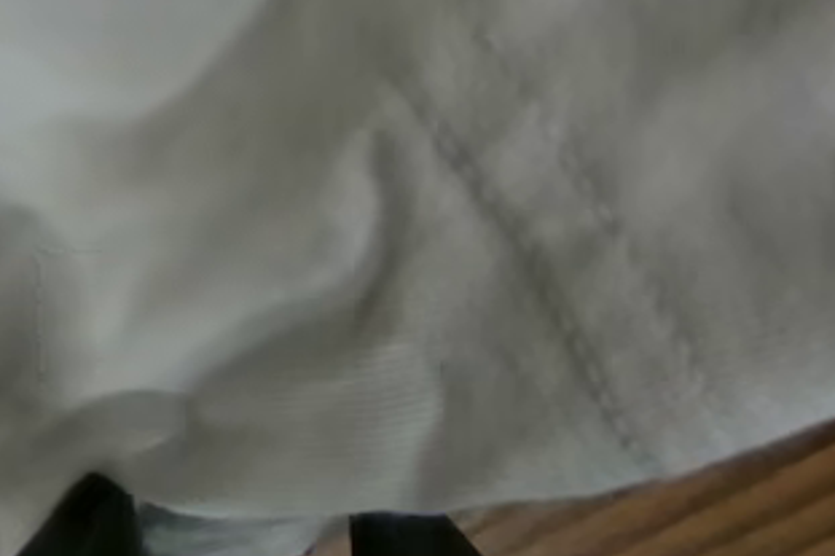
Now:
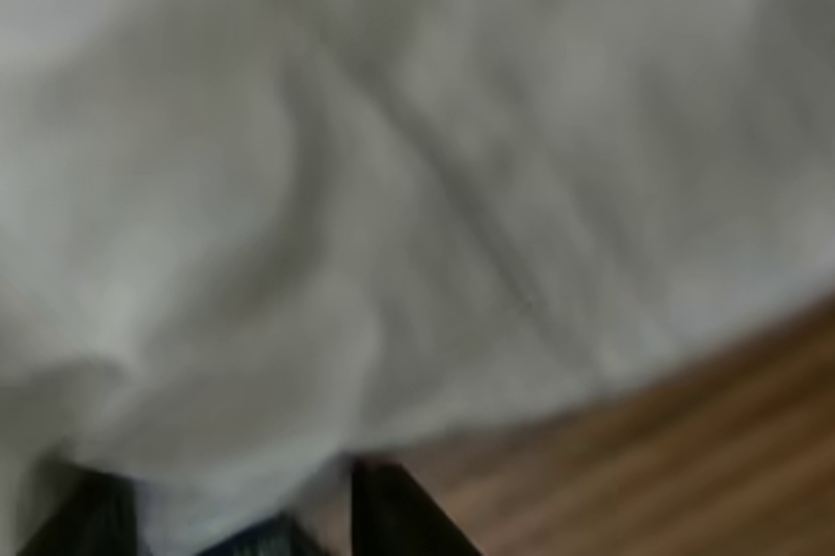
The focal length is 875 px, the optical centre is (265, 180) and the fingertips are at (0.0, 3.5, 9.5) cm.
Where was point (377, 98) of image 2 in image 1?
[466, 179]
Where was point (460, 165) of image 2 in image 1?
[541, 251]
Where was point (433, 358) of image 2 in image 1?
[493, 434]
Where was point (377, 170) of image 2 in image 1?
[458, 248]
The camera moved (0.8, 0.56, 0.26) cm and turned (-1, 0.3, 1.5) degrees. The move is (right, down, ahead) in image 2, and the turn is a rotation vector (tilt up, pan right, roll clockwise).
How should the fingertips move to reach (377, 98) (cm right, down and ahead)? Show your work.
In image 1: (466, 179)
Lens distortion: small
Without the rotation = (466, 179) rotated by (1, -0.3, -1.5) degrees = (461, 159)
Parallax in x = 461 - 377 = 84 px
Pixels from centre = 461 - 265 = 196 px
Depth = (focal length * move right - pixels from centre * move ahead) / parallax = (875 * 0.8 - 196 * 0.26) / 84 = (700 - 50.96) / 84 = 649.04 / 84 = 7.7 cm
Right of the camera = (x - centre x) * depth / focal length = (377 - 265) * 7.7 / 875 = 1.0 cm
Down from the camera = (y - centre y) * depth / focal length = (98 - 180) * 7.7 / 875 = -0.7 cm
Offset = (right, down, depth) - fingertips = (1.0, -0.7, 7.7) - (0.0, 3.5, 9.5) = (1.0, -4.2, -1.8) cm
If I closed now, would that point be between the fingertips? no
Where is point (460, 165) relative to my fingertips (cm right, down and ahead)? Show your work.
In image 1: (541, 251)
Lens distortion: small
Without the rotation = (541, 251) rotated by (1, -0.3, -1.5) degrees = (537, 228)
Parallax in x = 537 - 460 = 77 px
Pixels from centre = 537 - 265 = 272 px
Depth = (focal length * move right - pixels from centre * move ahead) / parallax = (875 * 0.8 - 272 * 0.26) / 77 = (700 - 70.72) / 77 = 629.28 / 77 = 8.2 cm
Right of the camera = (x - centre x) * depth / focal length = (460 - 265) * 8.2 / 875 = 1.8 cm
Down from the camera = (y - centre y) * depth / focal length = (165 - 180) * 8.2 / 875 = -0.1 cm
Offset = (right, down, depth) - fingertips = (1.8, -0.1, 8.2) - (0.0, 3.5, 9.5) = (1.8, -3.6, -1.3) cm
If I closed now, would that point be between the fingertips? no
